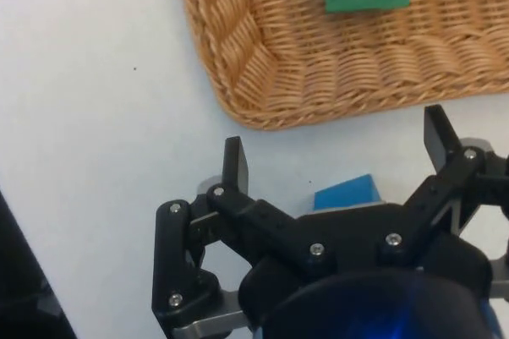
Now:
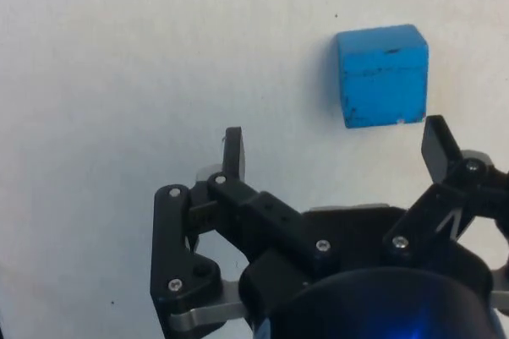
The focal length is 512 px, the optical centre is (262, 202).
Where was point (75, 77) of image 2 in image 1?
[141, 265]
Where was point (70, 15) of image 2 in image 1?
[127, 226]
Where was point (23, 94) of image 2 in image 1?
[110, 284]
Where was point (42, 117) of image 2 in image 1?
[126, 296]
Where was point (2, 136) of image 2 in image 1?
[103, 315]
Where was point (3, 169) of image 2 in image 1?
[109, 338]
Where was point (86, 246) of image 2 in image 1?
out of view
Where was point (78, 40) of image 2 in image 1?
[136, 240]
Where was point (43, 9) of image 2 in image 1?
[109, 227]
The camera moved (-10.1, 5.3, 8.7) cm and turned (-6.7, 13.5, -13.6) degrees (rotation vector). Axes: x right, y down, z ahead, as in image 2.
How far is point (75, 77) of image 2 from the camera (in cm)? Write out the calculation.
Match in image 1: (141, 265)
Lens distortion: small
Without the rotation = (141, 265) rotated by (6.7, -13.5, 13.6) degrees = (0, 160)
Disparity in y = 160 - 77 = 83 px
Pixels from centre = 160 - 202 = -42 px
Depth = (focal length · move down - pixels from centre · move ahead) / disparity = (512 · 5.3 - (-42) · 8.7) / 83 = (2713.6 - (-365.4)) / 83 = 3079 / 83 = 37.1 cm
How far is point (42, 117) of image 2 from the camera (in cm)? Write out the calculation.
Match in image 1: (126, 296)
Lens distortion: small
Without the rotation = (126, 296) rotated by (6.7, -13.5, 13.6) degrees = (-25, 189)
Disparity in y = 189 - 117 = 72 px
Pixels from centre = 189 - 202 = -13 px
Depth = (focal length · move down - pixels from centre · move ahead) / disparity = (512 · 5.3 - (-13) · 8.7) / 72 = (2713.6 - (-113.1)) / 72 = 2826.7 / 72 = 39.3 cm
